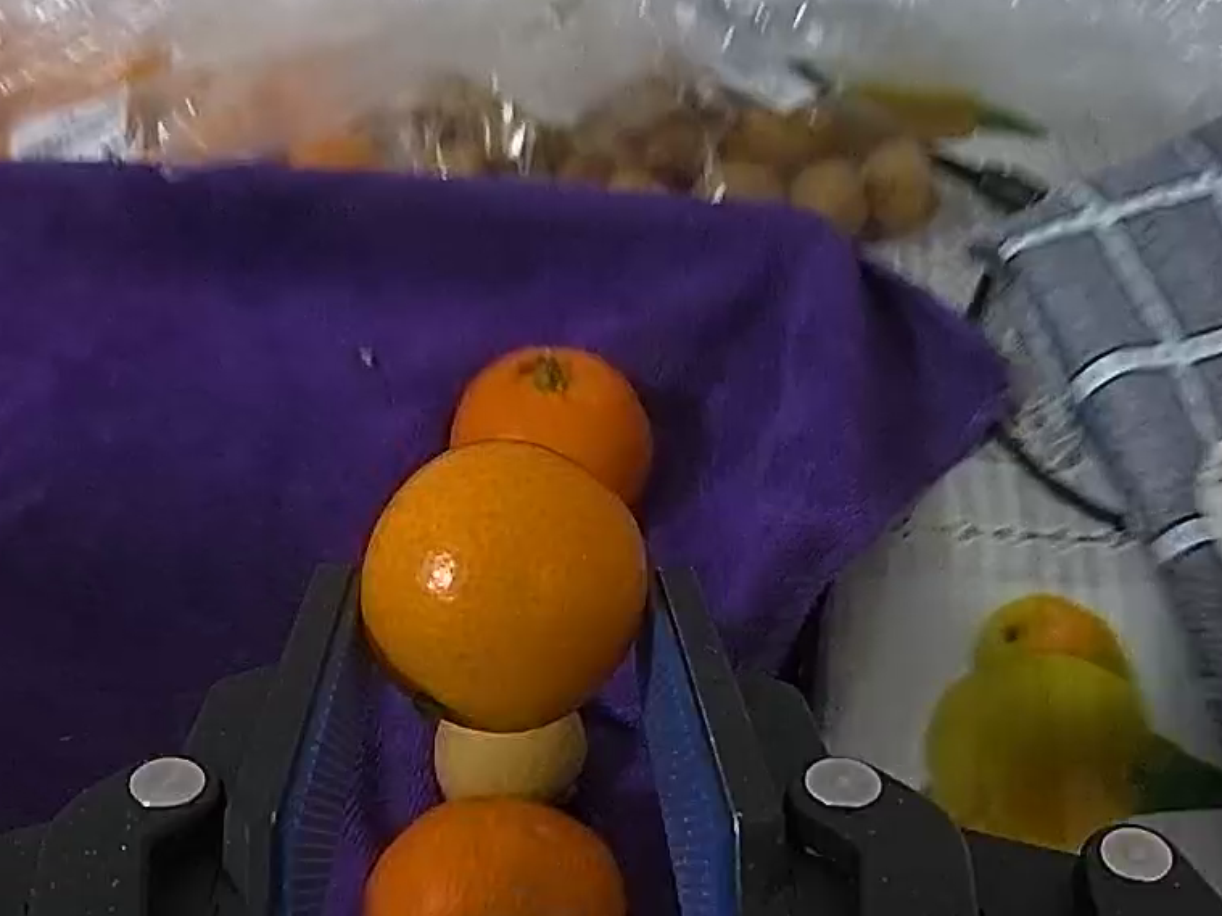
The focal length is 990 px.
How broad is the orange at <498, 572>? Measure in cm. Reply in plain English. From the image, the width of the orange at <498, 572> is estimated at 3.1 centimetres.
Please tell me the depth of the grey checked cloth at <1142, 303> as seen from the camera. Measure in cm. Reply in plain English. Along the camera's viewing axis, the grey checked cloth at <1142, 303> is 19.6 centimetres out.
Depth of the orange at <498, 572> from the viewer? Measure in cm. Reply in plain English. In camera coordinates, the orange at <498, 572> has a depth of 10.1 centimetres.
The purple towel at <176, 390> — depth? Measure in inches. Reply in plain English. From the lens, the purple towel at <176, 390> is about 10.1 inches away.
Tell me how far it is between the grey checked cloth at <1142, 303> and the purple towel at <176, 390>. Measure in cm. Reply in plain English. From the grey checked cloth at <1142, 303> to the purple towel at <176, 390> it is 24.5 centimetres.
